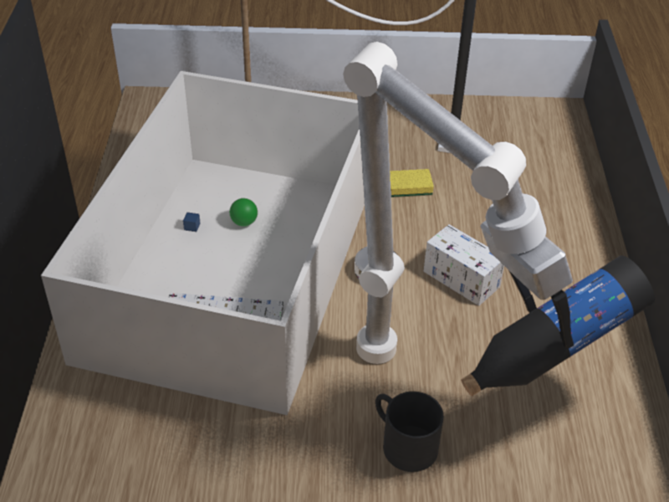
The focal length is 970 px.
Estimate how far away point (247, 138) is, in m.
2.003
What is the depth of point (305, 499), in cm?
149.0
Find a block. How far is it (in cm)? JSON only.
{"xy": [191, 222], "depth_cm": 190.0}
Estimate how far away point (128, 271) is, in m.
1.835
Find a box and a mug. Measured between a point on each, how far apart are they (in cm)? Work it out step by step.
Box: pixel (462, 264), depth ≈ 176.0 cm
Mug: pixel (411, 422), depth ≈ 158.1 cm
Difference in the image plane ≈ 27.7 cm
Depth difference = 176.0 - 158.1 = 17.9 cm
Distance = √(difference in the image plane² + depth difference²) = √(27.7² + 17.9²) = 33.0 cm
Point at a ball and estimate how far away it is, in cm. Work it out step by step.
Location: (243, 212)
Opposite edges: (229, 212), (257, 212)
Apparent size = 257 - 229 = 28 px
True size ≈ 5.6 cm
Depth = focal length · true size / apparent size = 970 · 5.6 / 28 = 194.0 cm
